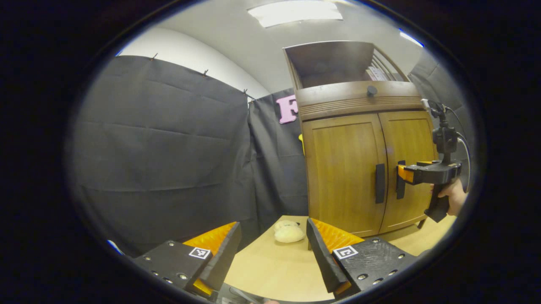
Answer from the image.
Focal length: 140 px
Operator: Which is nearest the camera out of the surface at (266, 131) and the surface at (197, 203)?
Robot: The surface at (197, 203)
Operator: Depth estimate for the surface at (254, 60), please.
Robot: 2.26 m
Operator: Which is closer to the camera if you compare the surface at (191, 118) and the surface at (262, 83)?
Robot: The surface at (191, 118)
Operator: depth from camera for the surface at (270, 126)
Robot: 1.46 m
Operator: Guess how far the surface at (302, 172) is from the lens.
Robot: 1.22 m
